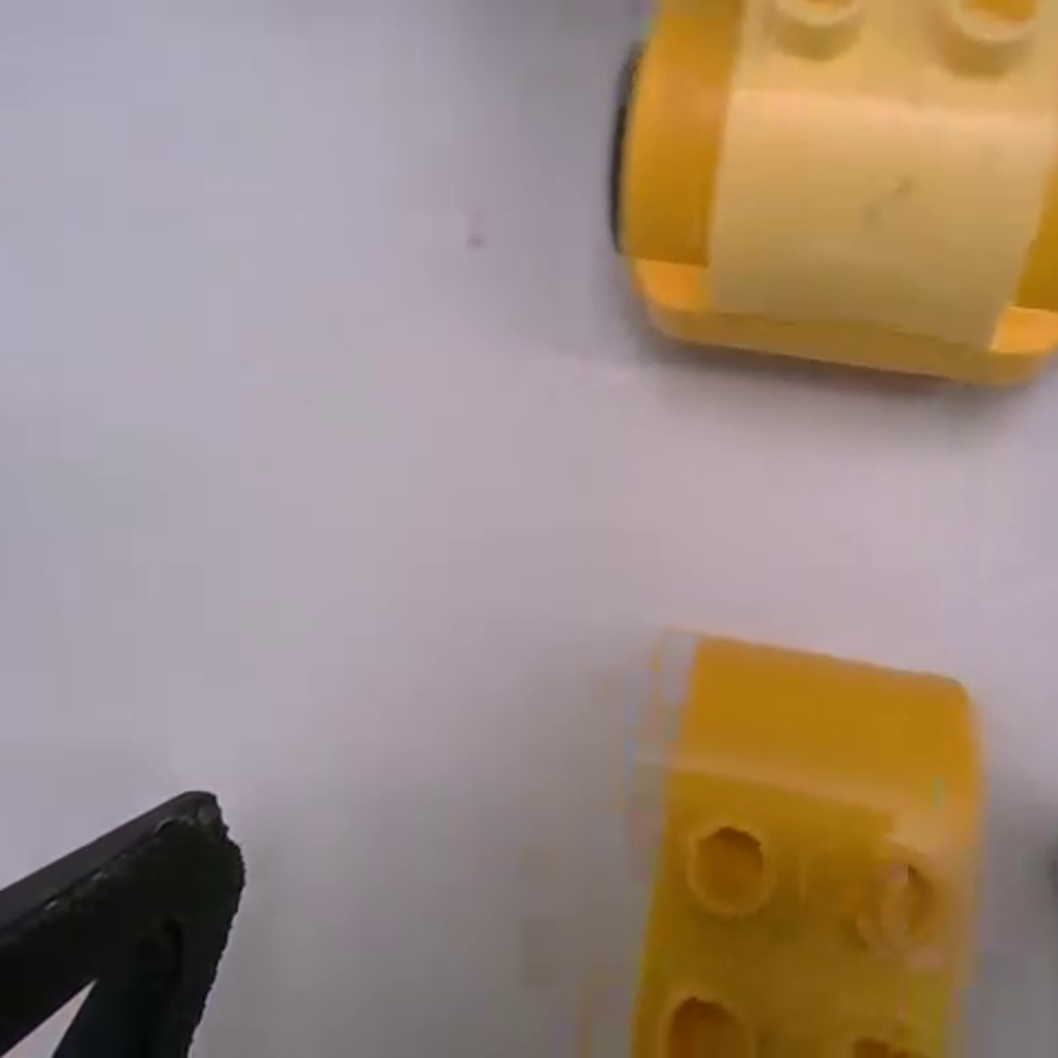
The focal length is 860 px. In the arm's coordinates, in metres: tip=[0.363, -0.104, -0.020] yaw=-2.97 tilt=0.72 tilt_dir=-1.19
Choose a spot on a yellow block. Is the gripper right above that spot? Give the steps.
Yellow block: at (803, 884)
Going straight down, the gripper lands at: (649, 849)
Error right in the image: about 0.017 m
Error up in the image: about -0.002 m
Image right, in the arm's axes = (cos(yaw), sin(yaw)) = (cos(-2.97), sin(-2.97)) = (-0.985, -0.171)
Image up, in the arm's axes = (-sin(yaw), cos(yaw)) = (0.171, -0.985)
Move = error right * image right + error up * image up = 0.017 * (-0.985, -0.171) + (-0.002) * (0.171, -0.985) = (-0.017, -0.001) m
Goal = tip + move = (0.363, -0.104) + (-0.017, -0.001) = (0.346, -0.105) m
Length of the move = sqrt((-0.017)^2 + (-0.001)^2) = 0.017 m
Lined up (within 0.02 m)? 0.017 < 0.02, so yes
